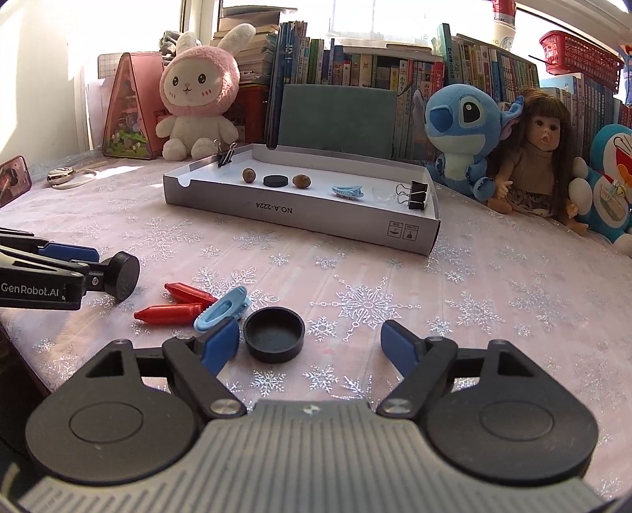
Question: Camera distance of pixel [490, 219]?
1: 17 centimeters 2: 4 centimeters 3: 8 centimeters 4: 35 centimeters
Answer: 4

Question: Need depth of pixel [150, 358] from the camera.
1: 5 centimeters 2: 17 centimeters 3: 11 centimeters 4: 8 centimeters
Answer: 4

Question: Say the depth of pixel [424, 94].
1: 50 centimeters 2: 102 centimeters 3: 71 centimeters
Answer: 1

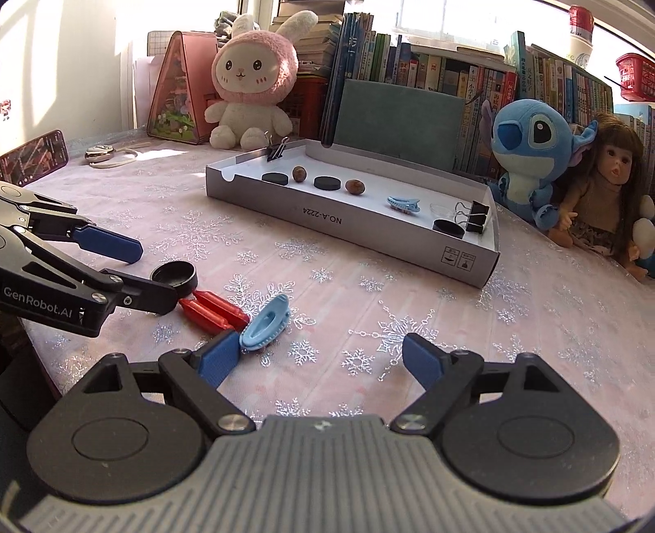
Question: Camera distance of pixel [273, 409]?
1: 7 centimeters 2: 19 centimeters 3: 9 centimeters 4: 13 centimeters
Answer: 4

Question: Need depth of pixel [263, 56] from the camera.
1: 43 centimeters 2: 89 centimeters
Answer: 1

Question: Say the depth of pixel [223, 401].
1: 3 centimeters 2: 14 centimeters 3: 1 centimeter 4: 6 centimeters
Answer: 4

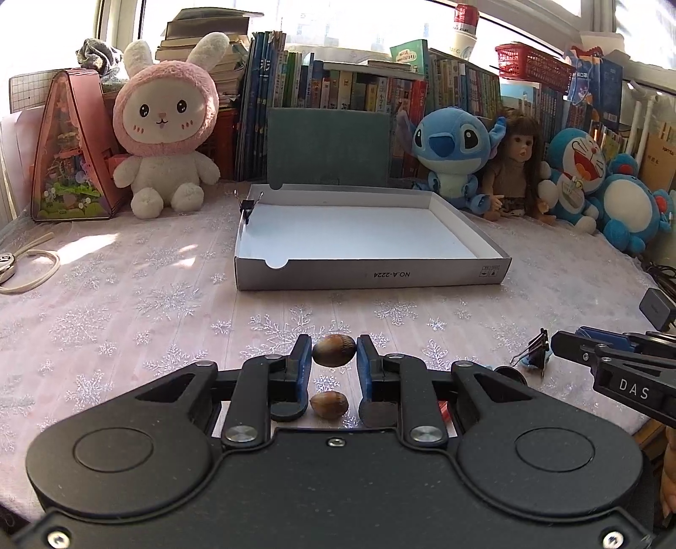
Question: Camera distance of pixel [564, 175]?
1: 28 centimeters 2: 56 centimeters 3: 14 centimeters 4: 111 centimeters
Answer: 2

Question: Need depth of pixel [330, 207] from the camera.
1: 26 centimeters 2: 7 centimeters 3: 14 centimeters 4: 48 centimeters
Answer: 4

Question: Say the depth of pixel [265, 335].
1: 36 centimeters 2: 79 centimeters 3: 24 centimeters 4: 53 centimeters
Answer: 3

